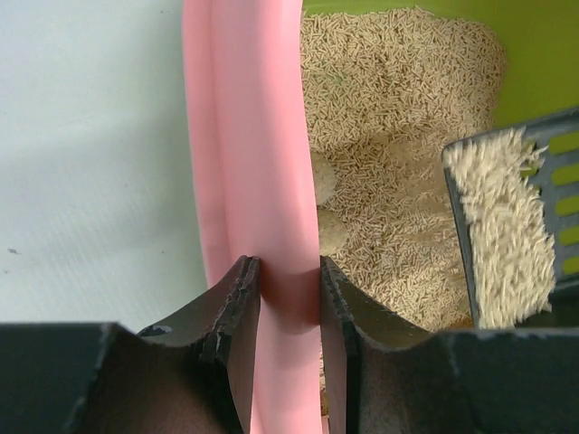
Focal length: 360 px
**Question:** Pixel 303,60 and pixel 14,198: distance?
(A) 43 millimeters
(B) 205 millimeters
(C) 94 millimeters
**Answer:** (B)

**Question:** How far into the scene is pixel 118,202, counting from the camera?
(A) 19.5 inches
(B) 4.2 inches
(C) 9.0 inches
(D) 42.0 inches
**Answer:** (C)

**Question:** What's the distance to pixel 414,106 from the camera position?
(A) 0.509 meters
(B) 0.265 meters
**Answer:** (B)

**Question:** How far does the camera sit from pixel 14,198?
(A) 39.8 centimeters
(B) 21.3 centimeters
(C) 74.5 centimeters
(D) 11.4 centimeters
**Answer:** (B)

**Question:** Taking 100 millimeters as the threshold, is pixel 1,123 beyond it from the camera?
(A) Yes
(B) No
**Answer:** (A)

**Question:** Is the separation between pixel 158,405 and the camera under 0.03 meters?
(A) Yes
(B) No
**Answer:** (B)

